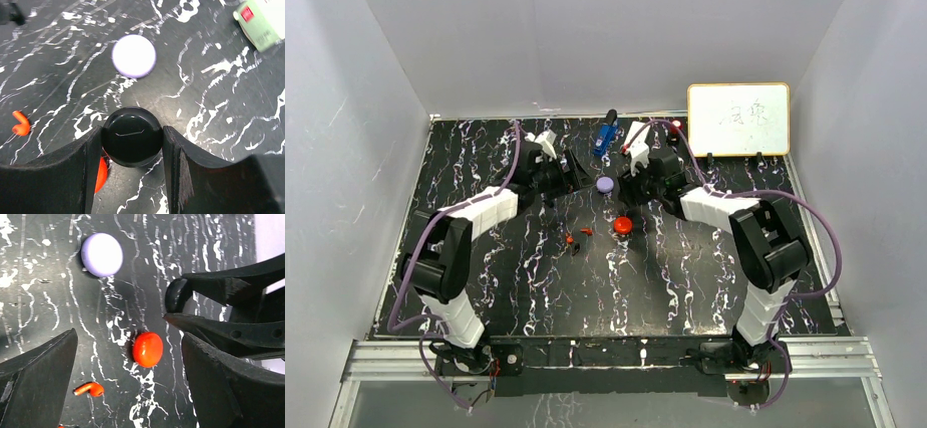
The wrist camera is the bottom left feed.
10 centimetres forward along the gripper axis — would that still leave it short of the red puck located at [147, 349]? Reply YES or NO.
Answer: NO
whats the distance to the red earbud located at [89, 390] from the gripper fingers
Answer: about 12.6 centimetres
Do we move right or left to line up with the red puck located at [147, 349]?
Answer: right
